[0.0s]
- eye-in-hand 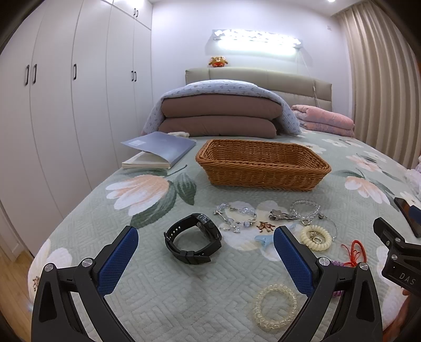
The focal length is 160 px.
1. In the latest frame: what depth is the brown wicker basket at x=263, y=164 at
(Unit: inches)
11 in
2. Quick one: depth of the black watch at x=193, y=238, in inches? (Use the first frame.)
9 in
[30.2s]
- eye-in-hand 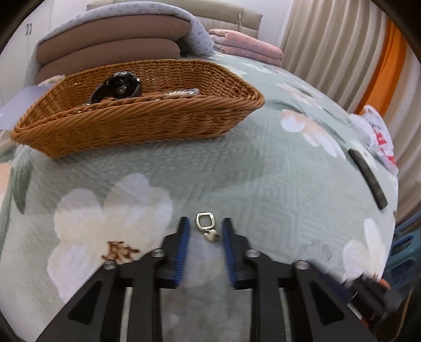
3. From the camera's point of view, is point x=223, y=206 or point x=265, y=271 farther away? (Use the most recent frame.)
Point x=223, y=206
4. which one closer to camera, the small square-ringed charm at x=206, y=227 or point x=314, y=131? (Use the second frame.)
The small square-ringed charm at x=206, y=227
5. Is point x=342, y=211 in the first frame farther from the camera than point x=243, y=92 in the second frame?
Yes
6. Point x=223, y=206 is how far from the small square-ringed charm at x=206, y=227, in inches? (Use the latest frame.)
1 in
